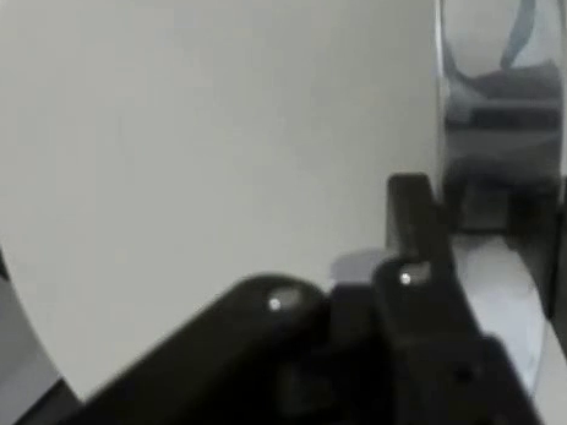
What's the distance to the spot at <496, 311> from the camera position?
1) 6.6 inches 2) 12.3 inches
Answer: 1
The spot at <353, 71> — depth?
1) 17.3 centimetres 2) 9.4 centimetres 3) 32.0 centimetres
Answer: 1
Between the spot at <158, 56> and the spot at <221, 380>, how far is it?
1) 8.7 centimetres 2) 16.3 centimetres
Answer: 1
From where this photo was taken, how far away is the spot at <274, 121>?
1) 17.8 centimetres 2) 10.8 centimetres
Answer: 1
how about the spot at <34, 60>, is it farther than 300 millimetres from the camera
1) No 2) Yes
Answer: 1
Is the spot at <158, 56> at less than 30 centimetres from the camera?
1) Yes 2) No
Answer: 1
